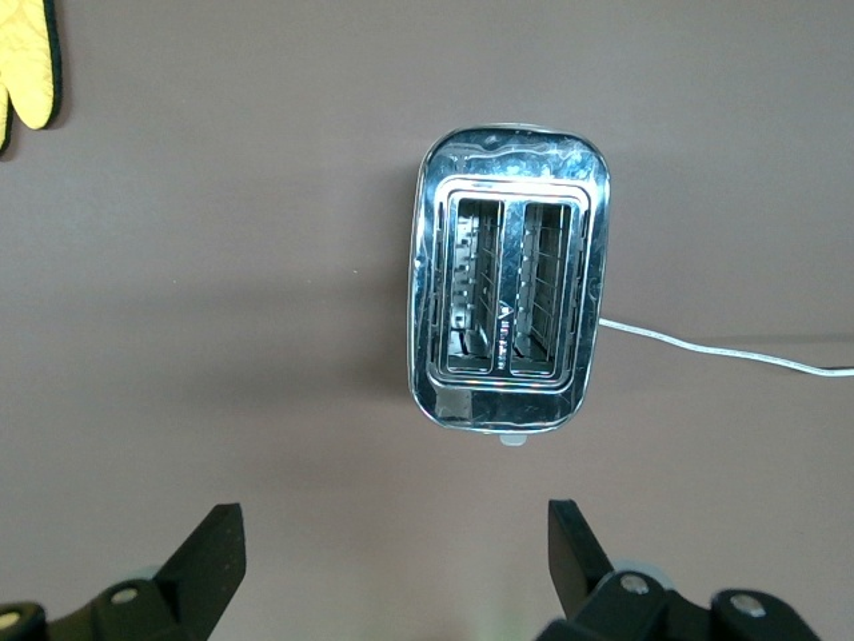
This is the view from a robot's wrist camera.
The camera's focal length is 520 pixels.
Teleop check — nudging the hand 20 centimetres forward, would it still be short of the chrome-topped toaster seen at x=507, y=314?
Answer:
yes
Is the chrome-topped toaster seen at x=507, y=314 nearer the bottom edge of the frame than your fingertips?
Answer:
no
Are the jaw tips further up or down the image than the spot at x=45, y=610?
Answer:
up
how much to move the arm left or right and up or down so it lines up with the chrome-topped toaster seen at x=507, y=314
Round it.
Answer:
8 centimetres right, then 4 centimetres up
